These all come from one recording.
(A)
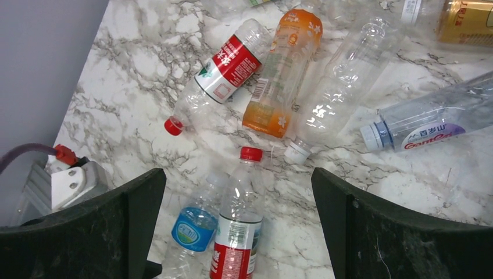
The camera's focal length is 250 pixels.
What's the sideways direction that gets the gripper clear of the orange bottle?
left
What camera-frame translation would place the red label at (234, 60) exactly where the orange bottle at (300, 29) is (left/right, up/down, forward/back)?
right 8.7 centimeters / up 2.9 centimeters / back 4.0 centimeters
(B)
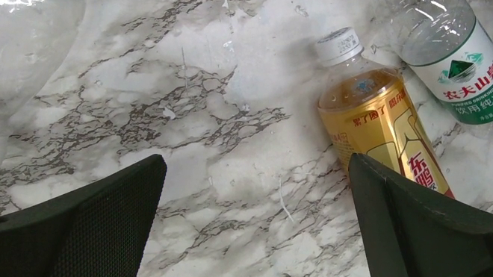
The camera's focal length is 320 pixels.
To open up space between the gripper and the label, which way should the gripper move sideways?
left
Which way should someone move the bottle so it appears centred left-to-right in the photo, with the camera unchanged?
left
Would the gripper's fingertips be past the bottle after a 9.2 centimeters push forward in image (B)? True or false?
false
